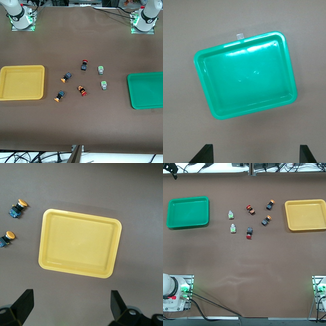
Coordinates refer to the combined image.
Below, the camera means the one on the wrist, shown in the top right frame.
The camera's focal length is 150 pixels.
how far left-right is the green tray located at column 245, row 75 relative to the hand
A. 0.070 metres to the right B. 0.070 metres to the left
B
remaining gripper advance to the green tray located at column 245, row 75?
A. 0.200 metres B. 0.399 metres
B
